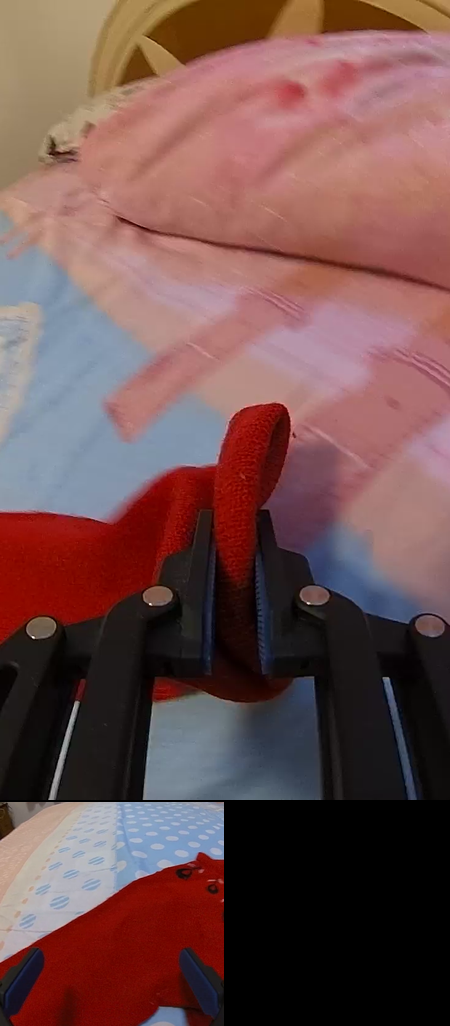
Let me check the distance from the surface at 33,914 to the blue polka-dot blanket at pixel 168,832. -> ~36.3 cm
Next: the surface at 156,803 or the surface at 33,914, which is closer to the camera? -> the surface at 33,914
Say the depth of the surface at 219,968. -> ~12.8 cm
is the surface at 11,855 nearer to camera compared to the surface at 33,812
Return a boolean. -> true
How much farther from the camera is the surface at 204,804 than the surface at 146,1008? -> ~47.4 cm
